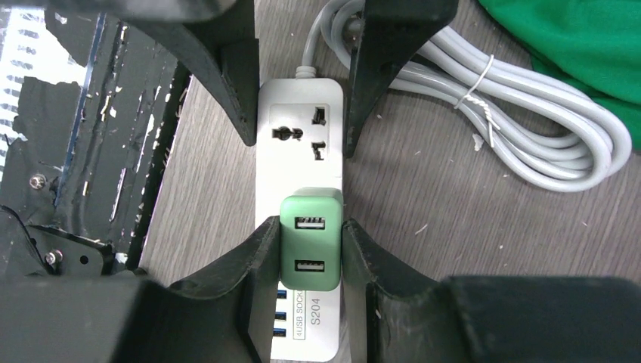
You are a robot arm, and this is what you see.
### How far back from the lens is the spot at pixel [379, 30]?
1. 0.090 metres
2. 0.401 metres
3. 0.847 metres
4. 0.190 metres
1

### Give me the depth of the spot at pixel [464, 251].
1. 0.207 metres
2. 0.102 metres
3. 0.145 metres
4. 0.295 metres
1

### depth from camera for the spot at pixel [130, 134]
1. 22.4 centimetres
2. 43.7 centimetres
1

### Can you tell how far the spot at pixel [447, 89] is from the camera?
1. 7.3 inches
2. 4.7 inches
1

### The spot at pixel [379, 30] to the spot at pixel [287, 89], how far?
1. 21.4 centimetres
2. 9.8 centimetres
2

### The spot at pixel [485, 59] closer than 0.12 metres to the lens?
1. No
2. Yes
1

